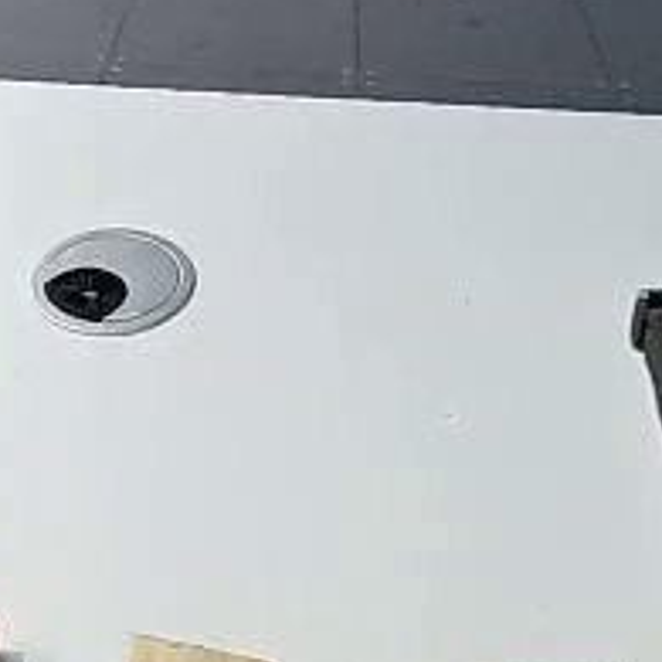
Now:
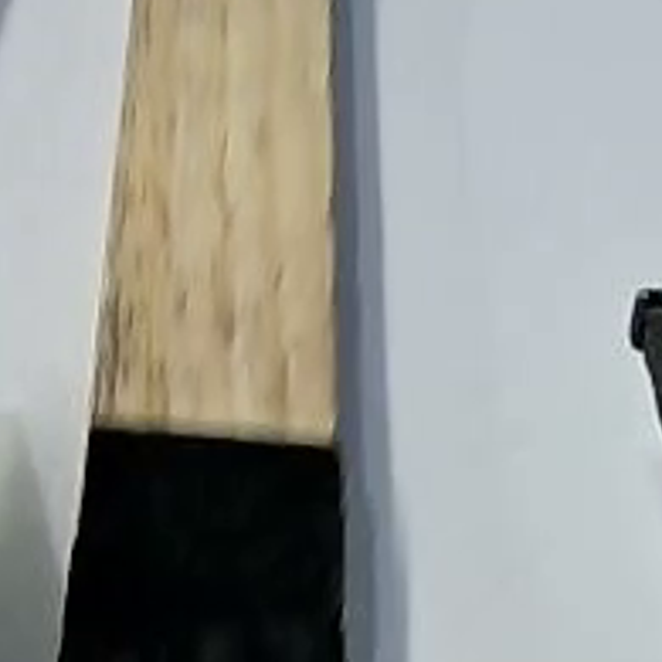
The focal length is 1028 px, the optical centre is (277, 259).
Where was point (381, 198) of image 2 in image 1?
out of view
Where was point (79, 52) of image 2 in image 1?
out of view
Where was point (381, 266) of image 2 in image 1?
out of view
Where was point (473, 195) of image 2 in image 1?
out of view
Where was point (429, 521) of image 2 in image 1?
out of view
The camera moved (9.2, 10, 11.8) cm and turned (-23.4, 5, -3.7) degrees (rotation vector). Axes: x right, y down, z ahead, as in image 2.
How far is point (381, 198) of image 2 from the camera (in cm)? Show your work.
Same point in image 1: out of view, so can't triangulate
Estimated depth ≈ 12.7 cm
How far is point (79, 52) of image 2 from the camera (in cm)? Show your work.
Same point in image 1: out of view, so can't triangulate
Estimated depth ≈ 13.1 cm
